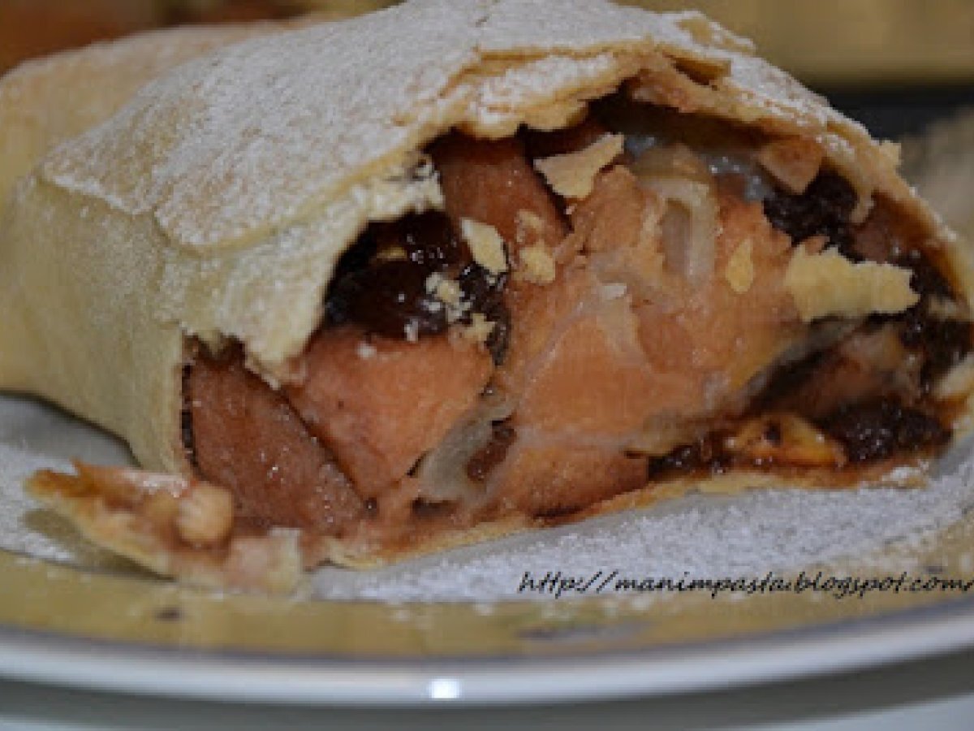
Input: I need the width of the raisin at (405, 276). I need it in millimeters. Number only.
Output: 12
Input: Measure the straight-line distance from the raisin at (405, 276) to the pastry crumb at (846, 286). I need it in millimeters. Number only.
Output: 53
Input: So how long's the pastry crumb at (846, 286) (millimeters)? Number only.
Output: 15
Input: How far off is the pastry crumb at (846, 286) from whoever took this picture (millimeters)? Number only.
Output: 251
